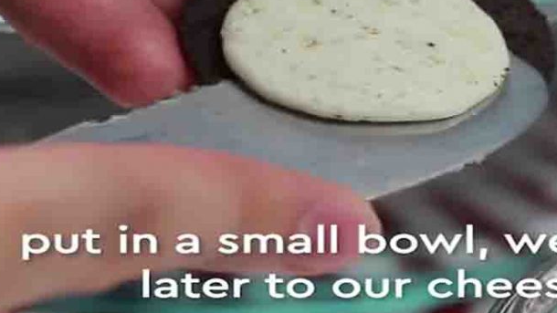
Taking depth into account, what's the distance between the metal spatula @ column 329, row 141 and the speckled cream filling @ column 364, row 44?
2.1 centimeters
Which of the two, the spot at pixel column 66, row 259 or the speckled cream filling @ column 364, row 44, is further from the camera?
the speckled cream filling @ column 364, row 44
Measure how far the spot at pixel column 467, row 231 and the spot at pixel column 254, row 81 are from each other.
5.5 centimeters
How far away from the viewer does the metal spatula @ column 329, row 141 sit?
29.3 centimeters
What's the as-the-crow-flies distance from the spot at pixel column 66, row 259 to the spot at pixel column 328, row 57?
6.8 centimeters
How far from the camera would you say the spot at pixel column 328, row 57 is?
30.9 centimeters
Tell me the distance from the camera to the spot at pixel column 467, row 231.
34.5 centimeters
